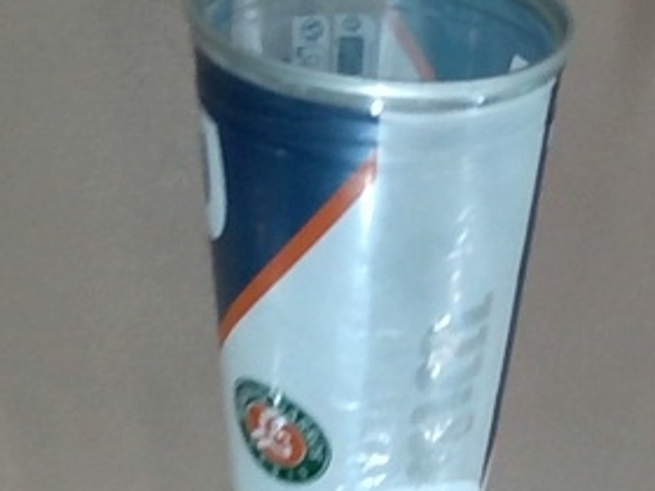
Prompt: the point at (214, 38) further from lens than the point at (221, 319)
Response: nope

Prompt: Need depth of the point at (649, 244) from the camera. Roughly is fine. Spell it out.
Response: twenty-six centimetres

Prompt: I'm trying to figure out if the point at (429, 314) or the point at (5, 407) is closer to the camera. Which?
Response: the point at (429, 314)

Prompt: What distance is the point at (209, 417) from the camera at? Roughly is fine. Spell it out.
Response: thirty centimetres

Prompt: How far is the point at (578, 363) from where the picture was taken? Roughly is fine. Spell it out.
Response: twenty-eight centimetres

